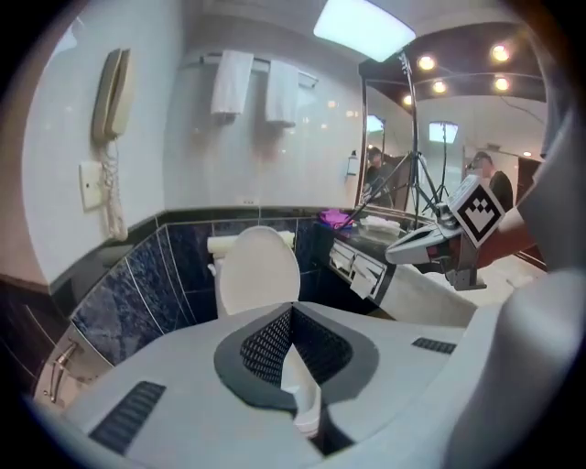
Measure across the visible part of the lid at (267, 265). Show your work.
Physical size ≈ 32.5 cm
Edge pixels: (220, 275), (296, 259)
Size in pixels = √((296 − 220)² + (275 − 259)²) = 78 px
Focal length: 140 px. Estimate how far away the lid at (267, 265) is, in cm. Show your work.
Depth = focal length × physical size ÷ size in pixels = 140 × 32.5 ÷ 78 = 58.3 cm
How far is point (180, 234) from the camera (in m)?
0.574
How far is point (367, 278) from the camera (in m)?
0.536
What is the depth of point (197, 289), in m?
0.685
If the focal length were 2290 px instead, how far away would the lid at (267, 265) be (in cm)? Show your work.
Depth = focal length × physical size ÷ size in pixels = 2290 × 32.5 ÷ 78 = 954.2 cm
